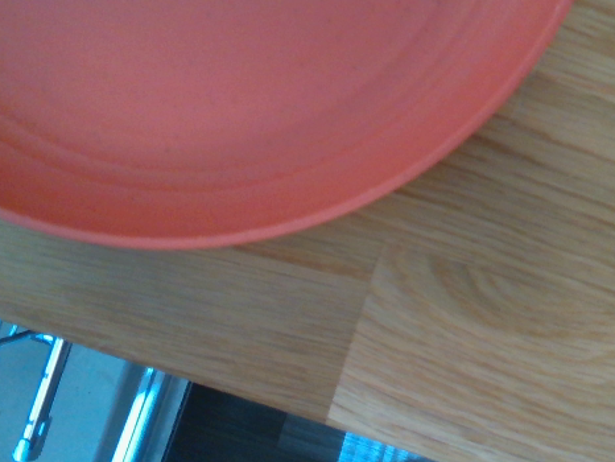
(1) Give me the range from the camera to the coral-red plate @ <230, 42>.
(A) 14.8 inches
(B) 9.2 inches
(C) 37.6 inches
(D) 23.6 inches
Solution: B
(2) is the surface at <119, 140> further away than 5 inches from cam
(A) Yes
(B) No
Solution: A
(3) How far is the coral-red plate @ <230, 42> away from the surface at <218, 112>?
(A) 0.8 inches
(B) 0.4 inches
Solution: A
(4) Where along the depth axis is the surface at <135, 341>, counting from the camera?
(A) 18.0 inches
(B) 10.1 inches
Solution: B
